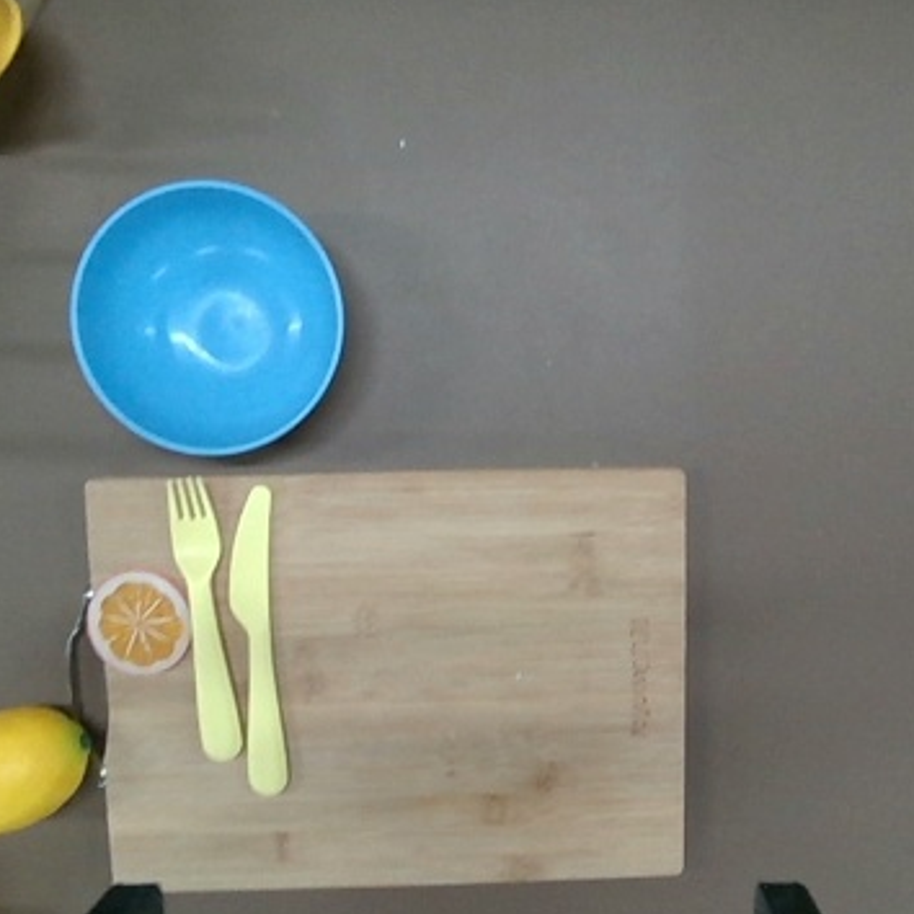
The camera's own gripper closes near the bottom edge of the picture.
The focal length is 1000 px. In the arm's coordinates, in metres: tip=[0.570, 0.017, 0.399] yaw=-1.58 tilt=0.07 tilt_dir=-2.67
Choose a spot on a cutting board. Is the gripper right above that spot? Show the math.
Cutting board: at (391, 675)
Spot straight below the gripper: (483, 533)
Offset right in the picture ≈ -0.054 m
Offset up in the picture ≈ -0.079 m
Picture right, in the arm's axes = (cos(yaw), sin(yaw)) = (cos(-1.58), sin(-1.58)) = (-0.009, -1.000)
Picture up, in the arm's axes = (-sin(yaw), cos(yaw)) = (1.000, -0.009)
Move = offset right × picture right + offset up × picture up = -0.054 × (-0.009, -1.000) + (-0.079) × (1.000, -0.009) = (-0.079, 0.055) m
Target = tip + move = (0.570, 0.017) + (-0.079, 0.055) = (0.491, 0.072) m
Distance to move = √((-0.079)² + 0.055²) = 0.096 m
Lined up (within 0.02 m)? 0.096 ≥ 0.02, so no
